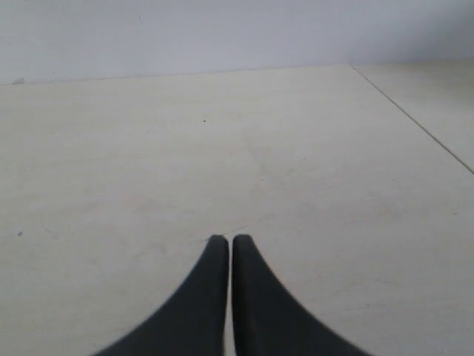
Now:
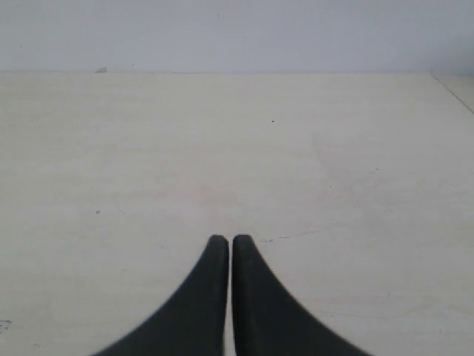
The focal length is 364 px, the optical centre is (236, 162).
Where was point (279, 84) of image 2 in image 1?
[209, 84]
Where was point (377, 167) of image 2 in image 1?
[305, 157]
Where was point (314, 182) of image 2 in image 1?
[247, 178]
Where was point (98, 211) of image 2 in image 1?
[21, 233]
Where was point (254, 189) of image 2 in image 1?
[188, 191]
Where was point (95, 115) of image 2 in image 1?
[13, 130]
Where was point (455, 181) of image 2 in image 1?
[375, 163]
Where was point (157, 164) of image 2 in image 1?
[85, 176]
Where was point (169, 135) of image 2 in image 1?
[96, 144]
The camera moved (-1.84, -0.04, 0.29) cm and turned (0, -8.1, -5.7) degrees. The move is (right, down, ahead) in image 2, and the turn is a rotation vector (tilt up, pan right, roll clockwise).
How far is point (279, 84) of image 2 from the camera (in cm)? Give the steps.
Same point in image 1: (209, 84)
Lens distortion: small
With the camera's turn undone = (209, 84) rotated by (0, 8.1, 5.7) degrees = (268, 84)
Disparity in x = 268 − 279 = -11 px
Pixels from centre = 268 − 236 = 32 px
Depth = (focal length × move right − pixels from centre × move ahead) ÷ disparity = (364 × (-1.84) − 32 × 0.29) ÷ (-11) = (-669.76 − 9.28) ÷ (-11) = -679.04 ÷ (-11) = 61.7 cm
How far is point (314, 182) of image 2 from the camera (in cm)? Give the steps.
Same point in image 1: (247, 178)
Lens distortion: small
With the camera's turn undone = (247, 178) rotated by (0, 8.1, 5.7) degrees = (297, 182)
Disparity in x = 297 − 314 = -17 px
Pixels from centre = 297 − 236 = 61 px
Depth = (focal length × move right − pixels from centre × move ahead) ÷ disparity = (364 × (-1.84) − 61 × 0.29) ÷ (-17) = (-669.76 − 17.69) ÷ (-17) = -687.45 ÷ (-17) = 40.4 cm
